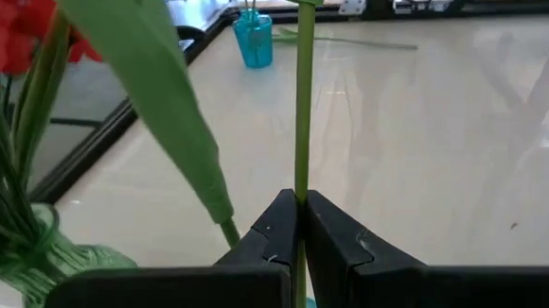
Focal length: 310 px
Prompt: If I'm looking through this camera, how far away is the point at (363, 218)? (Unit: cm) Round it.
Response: 31 centimetres

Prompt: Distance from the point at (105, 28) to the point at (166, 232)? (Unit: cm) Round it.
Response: 30 centimetres

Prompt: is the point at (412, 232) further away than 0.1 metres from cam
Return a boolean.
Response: true

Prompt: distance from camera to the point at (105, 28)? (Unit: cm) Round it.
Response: 6 centimetres

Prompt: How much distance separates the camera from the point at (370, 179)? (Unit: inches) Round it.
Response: 14 inches

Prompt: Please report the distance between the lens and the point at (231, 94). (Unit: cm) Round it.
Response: 52 centimetres

